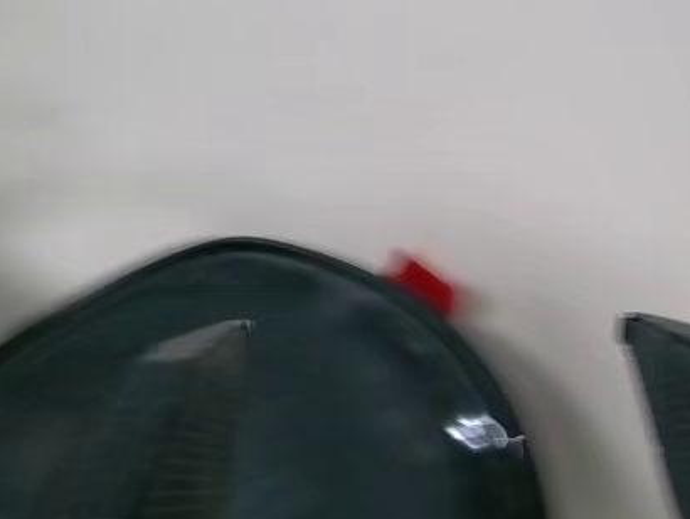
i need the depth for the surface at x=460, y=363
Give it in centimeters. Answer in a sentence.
In camera coordinates, the surface at x=460, y=363 has a depth of 16.9 cm.
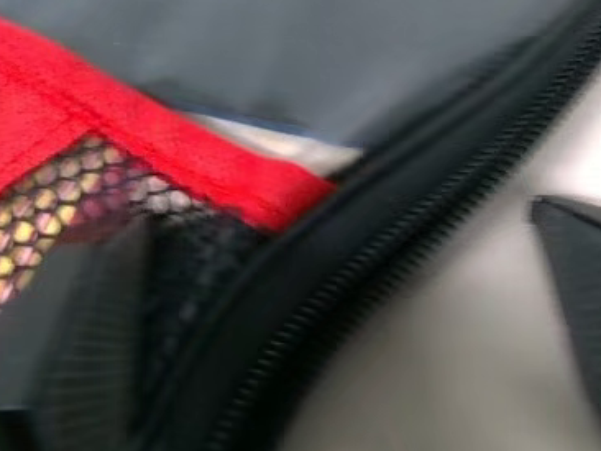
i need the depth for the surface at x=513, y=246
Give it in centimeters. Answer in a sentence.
In camera coordinates, the surface at x=513, y=246 has a depth of 10.8 cm.
